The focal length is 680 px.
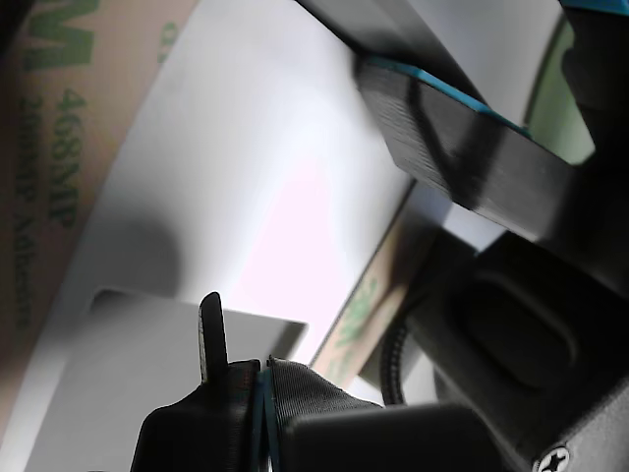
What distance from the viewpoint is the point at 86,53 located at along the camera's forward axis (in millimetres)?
92

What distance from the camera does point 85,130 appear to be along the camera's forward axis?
10.0 centimetres

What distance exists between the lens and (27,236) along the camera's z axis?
0.100 m

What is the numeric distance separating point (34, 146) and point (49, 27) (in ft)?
0.062

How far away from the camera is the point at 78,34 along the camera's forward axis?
8.9cm

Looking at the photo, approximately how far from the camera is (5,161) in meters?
0.090

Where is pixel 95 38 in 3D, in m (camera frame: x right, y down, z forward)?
(-0.035, -0.032, 0.092)

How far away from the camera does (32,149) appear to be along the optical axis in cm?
9.3

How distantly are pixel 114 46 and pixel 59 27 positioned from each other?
12mm

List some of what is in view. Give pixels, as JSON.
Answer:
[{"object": "tan protective film", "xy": [369, 314]}, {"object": "white panel", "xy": [265, 177]}]

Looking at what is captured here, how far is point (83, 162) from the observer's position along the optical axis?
103 mm

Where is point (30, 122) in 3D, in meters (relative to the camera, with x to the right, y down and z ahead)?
(-0.044, -0.019, 0.090)

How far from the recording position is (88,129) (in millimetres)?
100
